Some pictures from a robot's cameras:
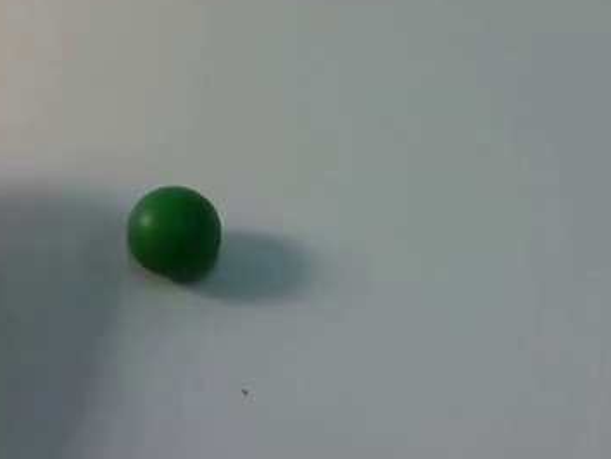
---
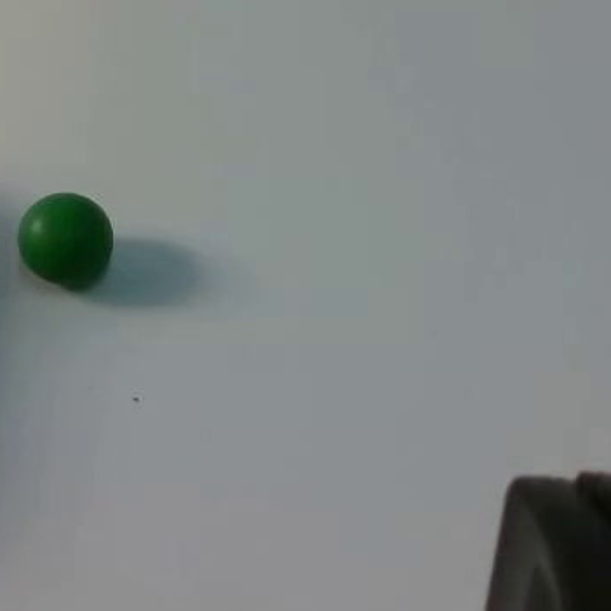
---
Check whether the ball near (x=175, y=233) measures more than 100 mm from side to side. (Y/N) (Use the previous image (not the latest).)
N
